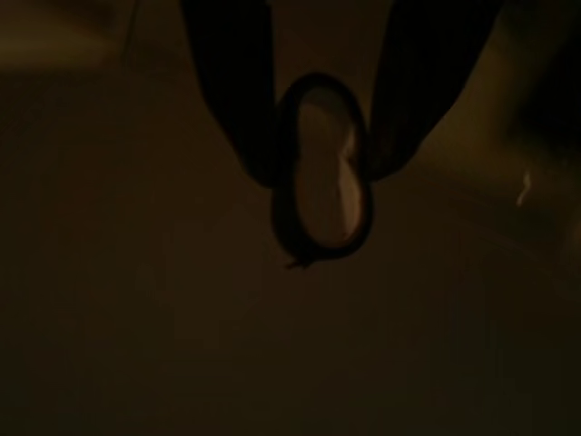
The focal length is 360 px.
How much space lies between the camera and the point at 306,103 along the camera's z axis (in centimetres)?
9.8

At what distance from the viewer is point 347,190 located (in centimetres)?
9.0

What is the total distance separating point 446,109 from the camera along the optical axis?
0.076 meters

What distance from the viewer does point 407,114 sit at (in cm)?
7.4

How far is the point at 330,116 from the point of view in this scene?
0.311 feet

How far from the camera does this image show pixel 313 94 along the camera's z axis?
99 millimetres

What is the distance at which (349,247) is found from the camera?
94 millimetres
